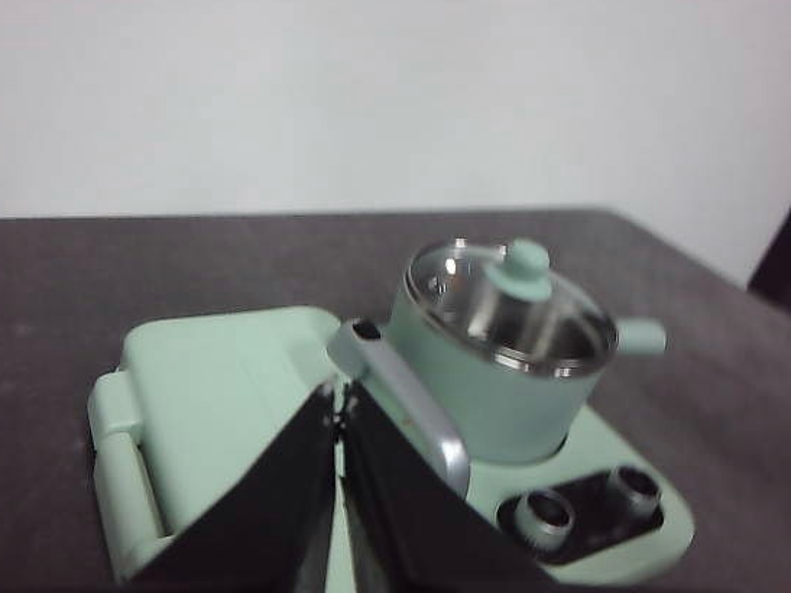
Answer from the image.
### If someone accidentally deleted half the image and the part of the griddle plate at x=214, y=405 vanished, which half went, left or right?
A) right
B) left
B

### If one arm comes in from the left edge of the photo and another from the right, which arm is farther from the griddle plate at x=214, y=405, right or left?
A) right
B) left
A

